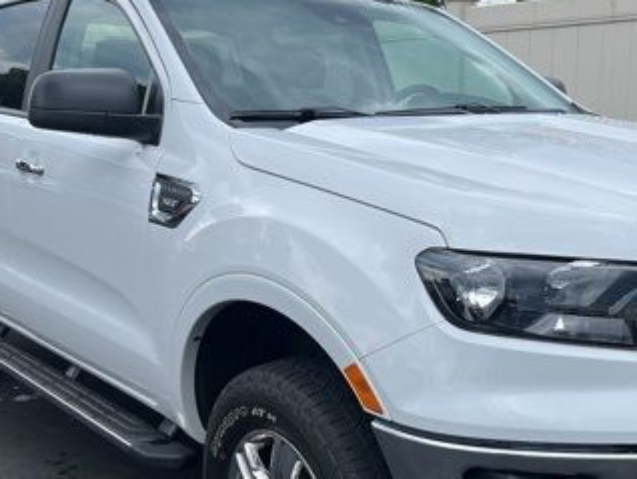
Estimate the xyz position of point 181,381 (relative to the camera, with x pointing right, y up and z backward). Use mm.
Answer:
(-414, -434, -3200)

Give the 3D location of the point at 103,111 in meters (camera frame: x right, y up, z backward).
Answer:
(-0.64, 0.38, -3.22)

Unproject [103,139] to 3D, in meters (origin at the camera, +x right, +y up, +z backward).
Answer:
(-0.71, 0.33, -3.60)

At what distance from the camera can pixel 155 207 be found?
326 cm

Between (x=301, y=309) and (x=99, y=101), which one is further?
(x=99, y=101)

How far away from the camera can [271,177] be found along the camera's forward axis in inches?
112

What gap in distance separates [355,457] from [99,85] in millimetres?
1401

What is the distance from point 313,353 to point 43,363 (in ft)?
6.62

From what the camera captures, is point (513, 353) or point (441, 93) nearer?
point (513, 353)

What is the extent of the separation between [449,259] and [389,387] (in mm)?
328

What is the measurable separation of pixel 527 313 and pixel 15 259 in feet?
8.70

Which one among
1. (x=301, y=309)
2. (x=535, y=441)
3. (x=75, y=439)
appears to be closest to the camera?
(x=535, y=441)

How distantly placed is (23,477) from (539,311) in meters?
2.91

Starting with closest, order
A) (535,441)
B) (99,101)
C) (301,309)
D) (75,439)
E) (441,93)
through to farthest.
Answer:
(535,441), (301,309), (99,101), (441,93), (75,439)

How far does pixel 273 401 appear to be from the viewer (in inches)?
107

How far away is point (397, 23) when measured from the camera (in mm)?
4209

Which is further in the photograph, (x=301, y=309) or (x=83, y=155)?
(x=83, y=155)

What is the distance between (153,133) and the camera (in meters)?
3.31

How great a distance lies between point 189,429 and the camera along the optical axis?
3.25 meters

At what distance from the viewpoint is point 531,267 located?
7.52ft

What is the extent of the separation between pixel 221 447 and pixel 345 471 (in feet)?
2.04

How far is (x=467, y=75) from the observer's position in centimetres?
404

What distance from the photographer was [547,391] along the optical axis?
2.24 m
